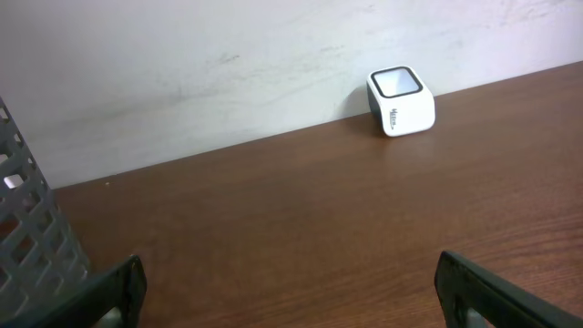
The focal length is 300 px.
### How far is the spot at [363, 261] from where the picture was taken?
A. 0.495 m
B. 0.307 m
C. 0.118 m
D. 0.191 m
B

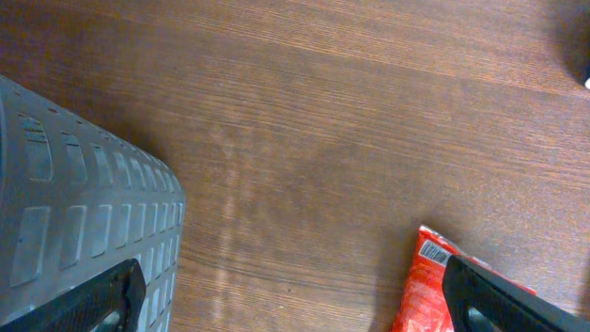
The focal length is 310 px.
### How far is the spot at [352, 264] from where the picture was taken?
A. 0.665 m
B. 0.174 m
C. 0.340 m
C

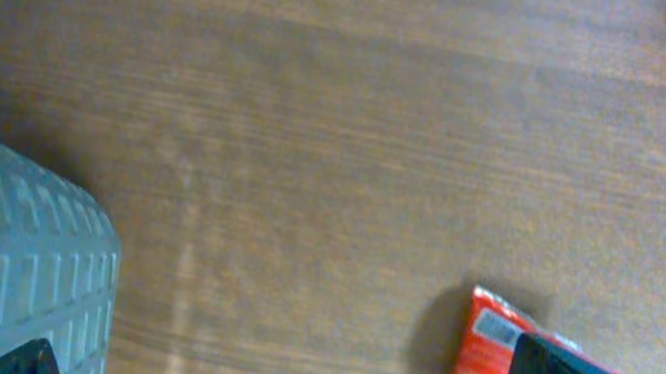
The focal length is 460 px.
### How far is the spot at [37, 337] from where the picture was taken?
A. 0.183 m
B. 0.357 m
A

